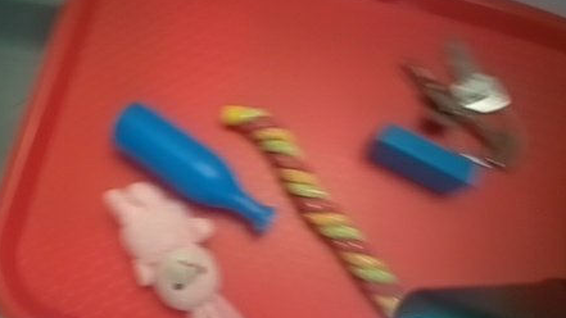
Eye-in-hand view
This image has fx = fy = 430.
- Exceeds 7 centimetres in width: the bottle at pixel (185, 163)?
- no
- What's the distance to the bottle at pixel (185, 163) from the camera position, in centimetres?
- approximately 24.0 centimetres
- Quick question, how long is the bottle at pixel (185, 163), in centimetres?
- approximately 10.9 centimetres
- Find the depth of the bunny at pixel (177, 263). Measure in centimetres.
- approximately 22.5 centimetres
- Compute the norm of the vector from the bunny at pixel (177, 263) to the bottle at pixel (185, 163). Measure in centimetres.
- approximately 5.7 centimetres
